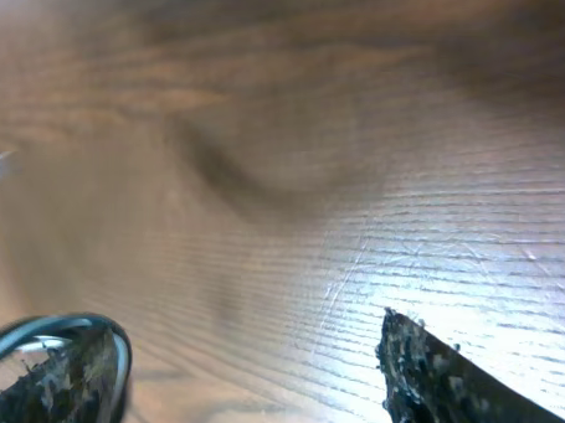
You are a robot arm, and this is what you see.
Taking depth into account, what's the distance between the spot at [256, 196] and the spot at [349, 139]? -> ~6.1 centimeters
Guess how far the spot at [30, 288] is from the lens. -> ~40.5 centimeters
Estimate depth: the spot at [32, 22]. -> ~32.3 centimeters
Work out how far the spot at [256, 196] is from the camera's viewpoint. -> ~22.1 centimeters
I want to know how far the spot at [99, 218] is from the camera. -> ~31.0 centimeters
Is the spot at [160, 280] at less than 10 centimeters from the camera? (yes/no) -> no
